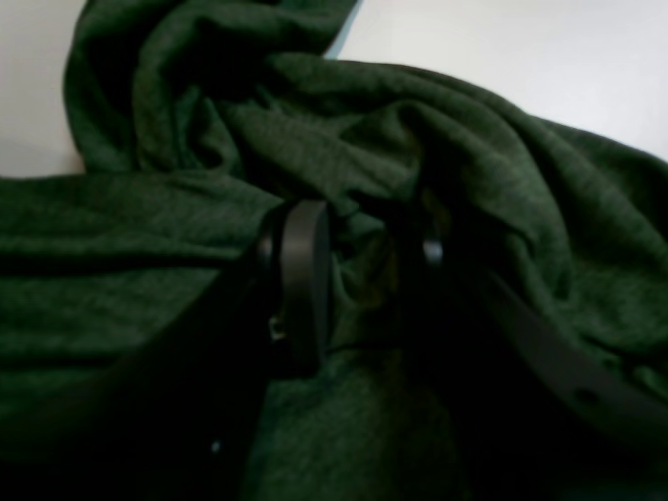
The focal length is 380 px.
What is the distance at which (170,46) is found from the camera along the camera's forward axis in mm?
114

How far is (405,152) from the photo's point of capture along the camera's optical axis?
0.352 ft

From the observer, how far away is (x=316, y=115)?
0.398ft

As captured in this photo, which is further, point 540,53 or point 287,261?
point 540,53

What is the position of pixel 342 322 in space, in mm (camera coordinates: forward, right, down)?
(104, 2, 20)

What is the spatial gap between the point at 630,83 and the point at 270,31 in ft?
0.404

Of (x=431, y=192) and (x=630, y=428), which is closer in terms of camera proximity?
(x=630, y=428)

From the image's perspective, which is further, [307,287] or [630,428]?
[307,287]

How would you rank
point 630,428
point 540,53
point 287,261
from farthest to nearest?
1. point 540,53
2. point 287,261
3. point 630,428

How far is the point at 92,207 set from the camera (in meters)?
0.115

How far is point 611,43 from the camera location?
128mm

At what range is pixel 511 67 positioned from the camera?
0.130 m

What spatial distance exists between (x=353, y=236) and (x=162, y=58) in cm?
7.6

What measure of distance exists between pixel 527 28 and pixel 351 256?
10.5 cm

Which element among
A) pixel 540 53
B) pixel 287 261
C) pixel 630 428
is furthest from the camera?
pixel 540 53

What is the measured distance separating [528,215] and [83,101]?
5.26 inches

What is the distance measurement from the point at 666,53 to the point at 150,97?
172mm

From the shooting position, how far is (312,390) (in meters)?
0.102

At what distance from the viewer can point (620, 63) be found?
12.7cm

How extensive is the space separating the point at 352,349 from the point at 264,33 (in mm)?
98

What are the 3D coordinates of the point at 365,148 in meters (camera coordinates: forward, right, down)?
(0.112, 0.010, -0.030)

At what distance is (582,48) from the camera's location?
128 millimetres

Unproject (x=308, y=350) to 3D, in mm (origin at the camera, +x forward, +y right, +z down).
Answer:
(92, -6, 24)
